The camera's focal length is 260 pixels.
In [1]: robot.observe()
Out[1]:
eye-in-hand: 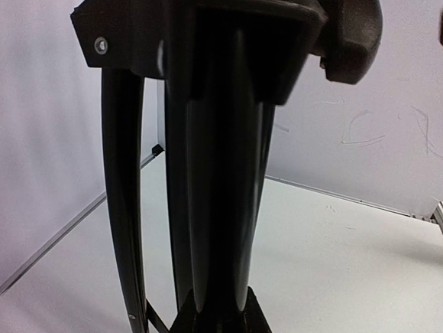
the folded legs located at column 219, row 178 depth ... 46 mm.
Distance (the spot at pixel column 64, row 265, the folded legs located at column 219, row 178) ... 392 mm.
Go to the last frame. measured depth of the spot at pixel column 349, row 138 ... 501 mm.
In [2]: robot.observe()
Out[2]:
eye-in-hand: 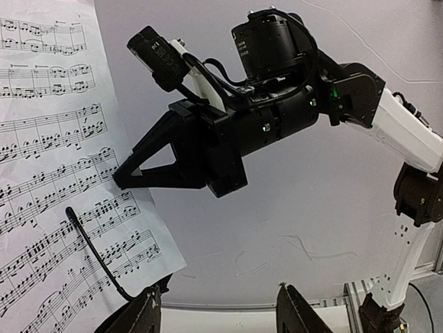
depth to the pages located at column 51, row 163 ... 172 mm.
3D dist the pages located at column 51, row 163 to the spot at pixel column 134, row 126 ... 423 mm.
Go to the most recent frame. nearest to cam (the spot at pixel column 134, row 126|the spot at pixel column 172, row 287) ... The spot at pixel column 134, row 126.
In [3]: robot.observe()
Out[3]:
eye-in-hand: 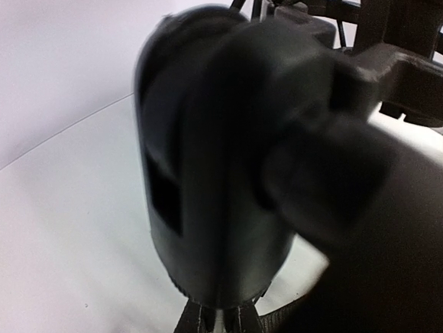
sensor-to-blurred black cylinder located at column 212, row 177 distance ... 44 mm.
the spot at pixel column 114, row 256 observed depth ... 297 mm.
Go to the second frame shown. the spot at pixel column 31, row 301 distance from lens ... 122 mm.
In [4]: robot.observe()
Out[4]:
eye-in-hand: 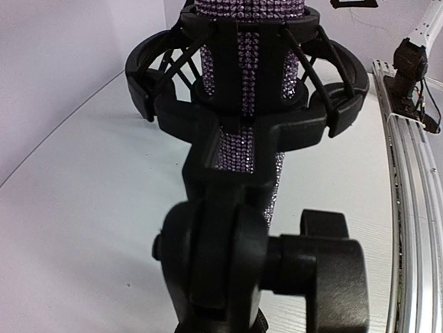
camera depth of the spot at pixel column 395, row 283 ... 275 mm.
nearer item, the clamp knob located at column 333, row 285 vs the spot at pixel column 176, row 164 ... The clamp knob located at column 333, row 285.
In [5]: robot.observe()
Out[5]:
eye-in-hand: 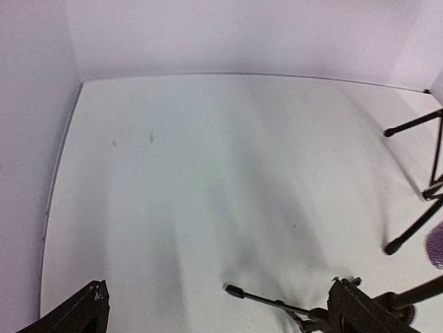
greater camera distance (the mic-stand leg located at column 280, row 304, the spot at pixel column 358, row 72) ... The spot at pixel column 358, row 72.
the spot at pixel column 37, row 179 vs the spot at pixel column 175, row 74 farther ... The spot at pixel column 175, row 74.
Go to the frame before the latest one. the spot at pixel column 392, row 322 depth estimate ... 240 mm.
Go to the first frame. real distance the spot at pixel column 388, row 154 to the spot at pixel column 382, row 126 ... 67 mm.
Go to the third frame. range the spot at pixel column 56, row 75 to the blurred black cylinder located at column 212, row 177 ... 569 mm.
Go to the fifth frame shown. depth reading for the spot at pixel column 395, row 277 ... 304 mm.
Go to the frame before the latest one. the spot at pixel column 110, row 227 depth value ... 353 mm.
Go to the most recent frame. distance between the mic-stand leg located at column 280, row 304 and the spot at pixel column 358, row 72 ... 661 mm.
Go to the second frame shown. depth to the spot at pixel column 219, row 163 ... 205 mm.
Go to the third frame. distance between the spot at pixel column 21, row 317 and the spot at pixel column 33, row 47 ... 467 mm.
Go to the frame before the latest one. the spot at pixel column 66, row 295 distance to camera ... 278 mm.
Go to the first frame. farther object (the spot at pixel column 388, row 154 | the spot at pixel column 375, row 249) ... The spot at pixel column 388, row 154.
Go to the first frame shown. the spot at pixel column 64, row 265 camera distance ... 323 mm.
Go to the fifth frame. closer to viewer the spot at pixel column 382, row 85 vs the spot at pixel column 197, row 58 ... The spot at pixel column 197, row 58.
